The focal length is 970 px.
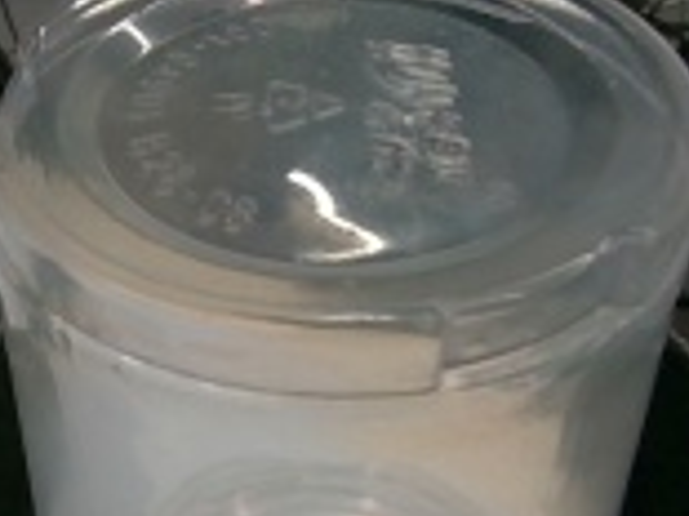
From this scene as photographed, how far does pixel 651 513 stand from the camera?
0.316 feet

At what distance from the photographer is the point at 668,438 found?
93 millimetres

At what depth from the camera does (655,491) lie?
0.10 metres

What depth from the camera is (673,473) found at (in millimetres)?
92
